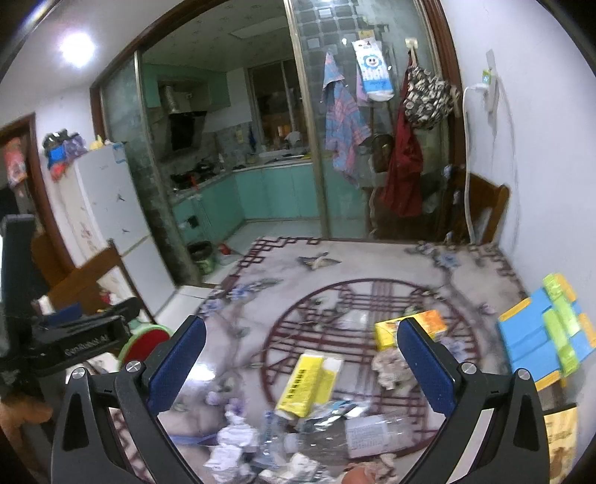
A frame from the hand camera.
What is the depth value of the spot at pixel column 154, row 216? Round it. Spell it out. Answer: one hundred seventy centimetres
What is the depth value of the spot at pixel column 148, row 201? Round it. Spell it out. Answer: one hundred sixty-four centimetres
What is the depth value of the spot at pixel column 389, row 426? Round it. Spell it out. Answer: twenty-five centimetres
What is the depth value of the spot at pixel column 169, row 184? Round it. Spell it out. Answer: two hundred twenty-eight centimetres
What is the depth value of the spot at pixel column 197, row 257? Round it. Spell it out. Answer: two hundred centimetres
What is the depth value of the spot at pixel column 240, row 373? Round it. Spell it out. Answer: thirty-eight centimetres
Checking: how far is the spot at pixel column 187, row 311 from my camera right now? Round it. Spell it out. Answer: one hundred sixty-seven centimetres
